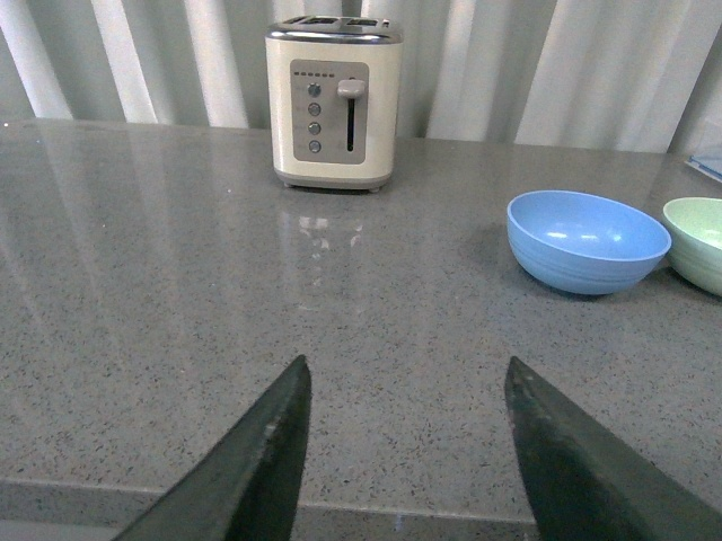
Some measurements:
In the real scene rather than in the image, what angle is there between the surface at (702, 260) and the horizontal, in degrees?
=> about 73 deg
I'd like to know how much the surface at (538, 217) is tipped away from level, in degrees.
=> about 62 deg
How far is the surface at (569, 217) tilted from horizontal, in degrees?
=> about 63 deg
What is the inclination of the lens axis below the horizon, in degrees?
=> about 32 deg
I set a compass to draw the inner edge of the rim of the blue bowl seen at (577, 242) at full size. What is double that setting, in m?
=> about 0.13 m
